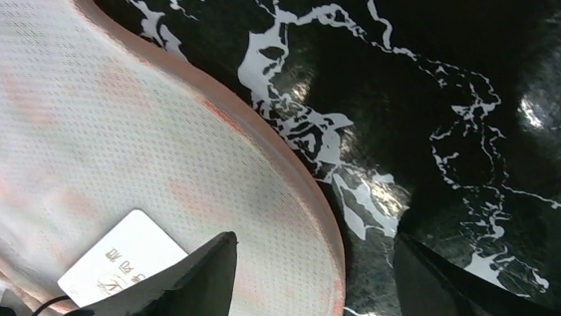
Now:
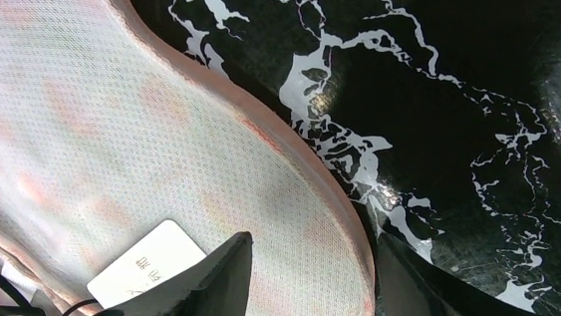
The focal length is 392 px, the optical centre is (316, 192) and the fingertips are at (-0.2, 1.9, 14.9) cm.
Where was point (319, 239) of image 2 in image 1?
[287, 221]
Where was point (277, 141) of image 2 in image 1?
[238, 122]
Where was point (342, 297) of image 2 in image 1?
[313, 278]
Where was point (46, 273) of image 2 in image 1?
[14, 272]
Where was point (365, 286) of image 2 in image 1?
[334, 265]
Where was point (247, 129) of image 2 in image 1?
[208, 111]
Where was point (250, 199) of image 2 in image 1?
[216, 184]
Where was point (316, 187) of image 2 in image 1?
[279, 167]
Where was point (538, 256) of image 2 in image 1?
[500, 227]
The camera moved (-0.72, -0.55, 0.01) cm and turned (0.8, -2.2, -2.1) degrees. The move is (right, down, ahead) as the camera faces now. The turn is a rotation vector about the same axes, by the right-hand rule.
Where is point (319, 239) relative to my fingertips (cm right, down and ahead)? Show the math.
Match in image 1: (287, 221)
Lens distortion: small
Without the rotation = (287, 221) rotated by (-0.8, 2.2, 2.1) degrees = (301, 226)
Shift in x = 301 − 319 = -18 px
Pixels from centre = 301 − 316 = -15 px
Depth = (focal length × move right − pixels from centre × move ahead) / shift = (392 × (-0.72) − (-15) × 0.01) / (-18) = (-282.24 − (-0.15)) / (-18) = -282.09 / (-18) = 15.7 cm
Right of the camera = (x − centre x) × depth / focal length = (319 − 316) × 15.7 / 392 = 0.1 cm
Down from the camera = (y − centre y) × depth / focal length = (239 − 192) × 15.7 / 392 = 1.9 cm
From the fingertips = (right, down, depth) − fingertips = (0.1, 1.9, 15.7) − (-0.2, 1.9, 14.9) = (0.3, 0.0, 0.8) cm
Would the fingertips close on that exact spot? maybe
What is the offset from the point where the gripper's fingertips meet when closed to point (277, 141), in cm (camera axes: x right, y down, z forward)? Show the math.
Match in image 1: (238, 122)
Lens distortion: small
Without the rotation = (238, 122) rotated by (-0.8, 2.2, 2.1) degrees = (256, 126)
Shift in x = 256 − 277 = -21 px
Pixels from centre = 256 − 316 = -60 px
Depth = (focal length × move right − pixels from centre × move ahead) / shift = (392 × (-0.72) − (-60) × 0.01) / (-21) = (-282.24 − (-0.6)) / (-21) = -281.64 / (-21) = 13.4 cm
Right of the camera = (x − centre x) × depth / focal length = (277 − 316) × 13.4 / 392 = -1.3 cm
Down from the camera = (y − centre y) × depth / focal length = (141 − 192) × 13.4 / 392 = -1.7 cm
From the fingertips = (right, down, depth) − fingertips = (-1.3, -1.7, 13.4) − (-0.2, 1.9, 14.9) = (-1.1, -3.6, -1.5) cm
Would the fingertips close on that exact spot? no
